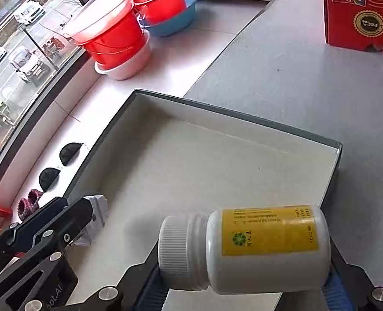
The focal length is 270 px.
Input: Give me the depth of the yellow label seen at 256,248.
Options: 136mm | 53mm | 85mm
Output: 85mm
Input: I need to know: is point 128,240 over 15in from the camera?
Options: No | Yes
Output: No
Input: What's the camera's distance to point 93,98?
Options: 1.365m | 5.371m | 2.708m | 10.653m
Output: 1.365m
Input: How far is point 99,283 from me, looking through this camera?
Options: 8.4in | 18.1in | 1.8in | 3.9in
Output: 8.4in
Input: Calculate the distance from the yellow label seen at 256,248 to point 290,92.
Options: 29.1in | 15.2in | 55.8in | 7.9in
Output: 7.9in
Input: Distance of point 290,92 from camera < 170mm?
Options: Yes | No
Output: No
